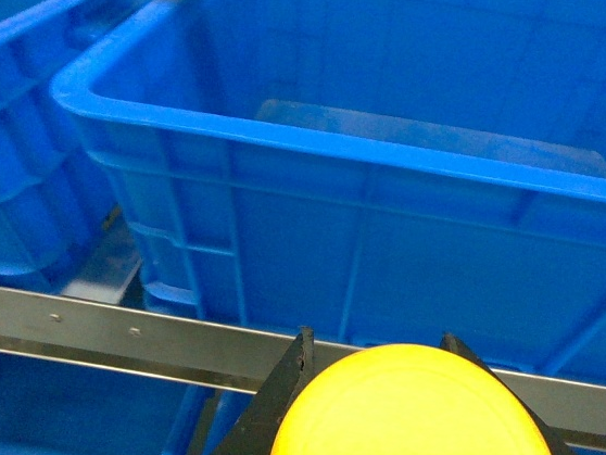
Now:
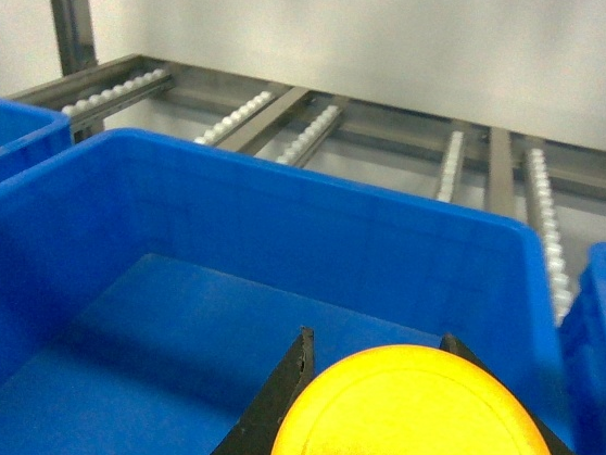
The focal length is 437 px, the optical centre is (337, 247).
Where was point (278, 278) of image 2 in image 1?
[415, 108]
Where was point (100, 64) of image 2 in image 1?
out of view
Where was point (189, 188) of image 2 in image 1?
[335, 6]
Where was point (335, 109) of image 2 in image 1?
out of view
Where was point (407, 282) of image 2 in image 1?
[558, 90]
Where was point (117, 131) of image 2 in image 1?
out of view
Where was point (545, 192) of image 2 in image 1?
hidden
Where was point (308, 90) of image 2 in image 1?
out of view
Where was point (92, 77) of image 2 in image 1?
out of view
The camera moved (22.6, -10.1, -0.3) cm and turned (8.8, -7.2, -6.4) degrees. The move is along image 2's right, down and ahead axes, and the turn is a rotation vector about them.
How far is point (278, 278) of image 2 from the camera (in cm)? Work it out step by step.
Same point in image 1: (415, 108)
Lens distortion: small
Corrected for the turn = (415, 108) rotated by (-8.8, 7.2, 6.4) degrees = (481, 188)
Disparity in x = 481 - 278 = 203 px
Pixels from centre = 481 - 337 = 144 px
Depth = (focal length * move right - pixels from centre * move ahead) / disparity = (437 * 22.6 - 144 * (-0.3)) / 203 = (9876.2 - (-43.2)) / 203 = 9919.4 / 203 = 48.9 cm
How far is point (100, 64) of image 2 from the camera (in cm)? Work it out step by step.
Same point in image 1: out of view, so can't triangulate
Depth by eye ~ 101.0 cm
